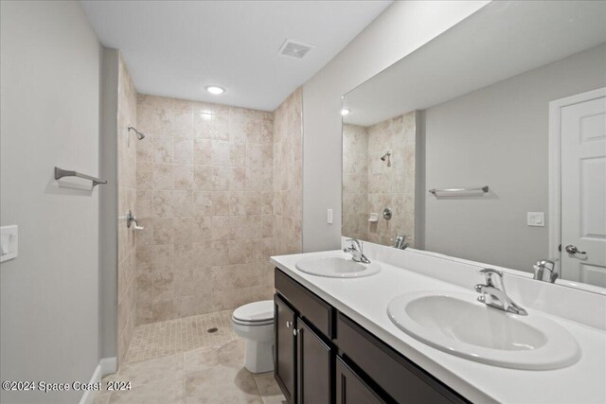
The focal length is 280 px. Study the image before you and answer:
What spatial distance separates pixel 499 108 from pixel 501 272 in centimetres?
63

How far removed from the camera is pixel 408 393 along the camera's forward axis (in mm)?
756

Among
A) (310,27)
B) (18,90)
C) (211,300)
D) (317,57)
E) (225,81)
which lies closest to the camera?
(18,90)

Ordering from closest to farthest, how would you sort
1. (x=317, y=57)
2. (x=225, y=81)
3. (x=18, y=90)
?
1. (x=18, y=90)
2. (x=317, y=57)
3. (x=225, y=81)

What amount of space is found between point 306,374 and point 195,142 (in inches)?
99.3

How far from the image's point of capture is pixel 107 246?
199cm

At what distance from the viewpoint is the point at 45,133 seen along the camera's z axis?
1.19 meters

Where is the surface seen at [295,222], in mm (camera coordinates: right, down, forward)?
(-67, 198, 2672)

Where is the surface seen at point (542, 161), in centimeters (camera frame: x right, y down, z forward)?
(84, -14, 99)

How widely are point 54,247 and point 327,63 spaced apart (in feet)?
6.83

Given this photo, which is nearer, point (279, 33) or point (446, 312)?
point (446, 312)

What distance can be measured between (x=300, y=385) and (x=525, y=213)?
1.27 meters

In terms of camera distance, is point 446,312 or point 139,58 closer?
point 446,312

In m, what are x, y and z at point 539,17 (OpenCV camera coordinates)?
(0.83, -0.65, 0.99)

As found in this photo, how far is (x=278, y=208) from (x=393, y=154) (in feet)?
5.81

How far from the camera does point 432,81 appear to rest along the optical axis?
1396mm

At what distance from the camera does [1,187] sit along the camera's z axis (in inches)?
35.8

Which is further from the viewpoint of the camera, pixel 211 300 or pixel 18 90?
pixel 211 300

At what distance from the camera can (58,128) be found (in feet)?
4.27

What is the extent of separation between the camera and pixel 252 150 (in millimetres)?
3305

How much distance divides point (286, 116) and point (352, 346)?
2.46 metres

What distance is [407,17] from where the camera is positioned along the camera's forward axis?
1.48 metres

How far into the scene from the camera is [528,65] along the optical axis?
3.34ft
